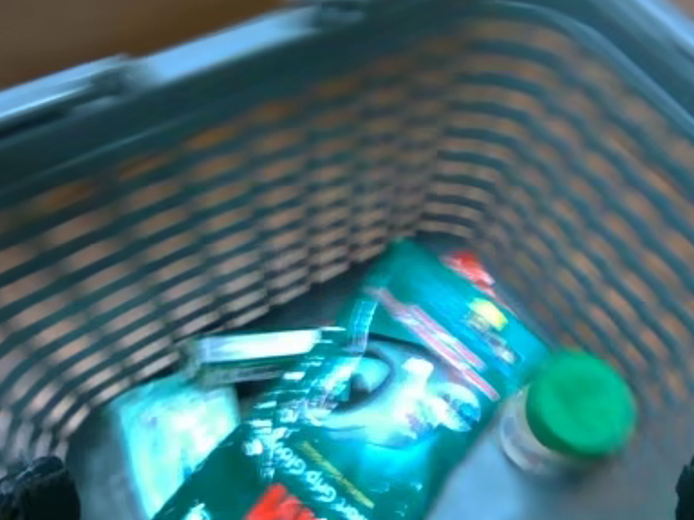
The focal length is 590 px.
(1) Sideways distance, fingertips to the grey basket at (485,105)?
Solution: Relative to the jaws, the side-to-side position of the grey basket at (485,105) is 6.6 centimetres right.
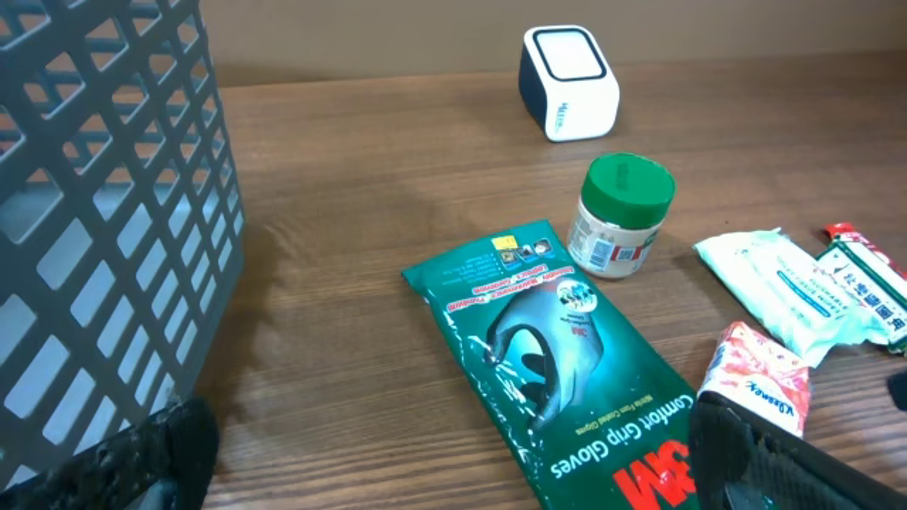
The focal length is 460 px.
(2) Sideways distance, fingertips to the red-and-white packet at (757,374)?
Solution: Relative to the jaws, the side-to-side position of the red-and-white packet at (757,374) is 19.5 centimetres right.
